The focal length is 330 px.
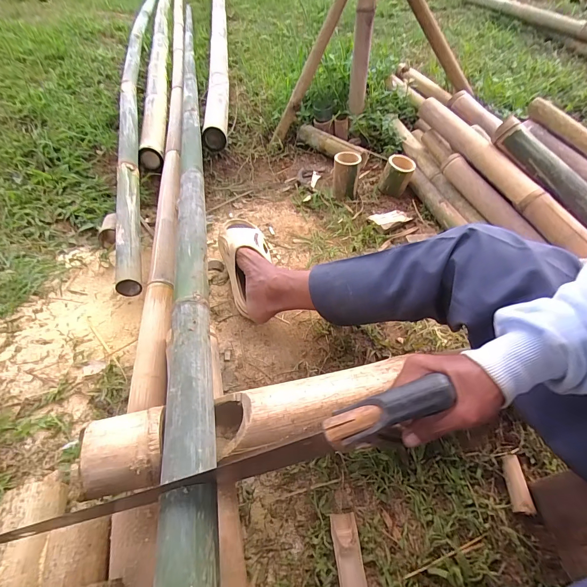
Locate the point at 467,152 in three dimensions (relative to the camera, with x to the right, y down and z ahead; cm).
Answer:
(47.4, -38.5, 90.4)

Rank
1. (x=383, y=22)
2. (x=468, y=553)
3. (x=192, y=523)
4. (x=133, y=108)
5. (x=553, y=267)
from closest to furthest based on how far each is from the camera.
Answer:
1. (x=192, y=523)
2. (x=553, y=267)
3. (x=468, y=553)
4. (x=133, y=108)
5. (x=383, y=22)

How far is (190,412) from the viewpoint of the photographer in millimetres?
402

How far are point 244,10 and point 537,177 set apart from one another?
186.5 cm

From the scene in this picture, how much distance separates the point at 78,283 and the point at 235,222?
15.47 inches

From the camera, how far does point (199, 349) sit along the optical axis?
0.47 meters

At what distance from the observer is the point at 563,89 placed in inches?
46.79

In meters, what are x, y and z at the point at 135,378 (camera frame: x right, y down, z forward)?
(-0.267, 0.143, 0.562)

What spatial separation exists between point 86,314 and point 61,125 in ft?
2.88

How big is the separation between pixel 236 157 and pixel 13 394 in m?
0.94

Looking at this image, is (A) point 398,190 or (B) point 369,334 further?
(A) point 398,190

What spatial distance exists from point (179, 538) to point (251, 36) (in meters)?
1.99

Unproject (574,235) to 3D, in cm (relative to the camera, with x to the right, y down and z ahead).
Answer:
(63.0, -13.0, 74.3)

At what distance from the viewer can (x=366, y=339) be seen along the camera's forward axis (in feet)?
2.31

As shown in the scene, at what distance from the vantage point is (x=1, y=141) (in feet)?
3.66

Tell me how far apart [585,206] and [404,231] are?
39.2 centimetres

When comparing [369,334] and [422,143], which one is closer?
[369,334]

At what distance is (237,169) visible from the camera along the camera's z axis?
113.0 cm

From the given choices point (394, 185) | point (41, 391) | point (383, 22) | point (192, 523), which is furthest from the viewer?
point (383, 22)

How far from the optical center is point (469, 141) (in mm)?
895

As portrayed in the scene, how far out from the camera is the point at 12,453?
534mm

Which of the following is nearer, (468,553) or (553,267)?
(553,267)

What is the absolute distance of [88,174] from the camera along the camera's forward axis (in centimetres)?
108.7
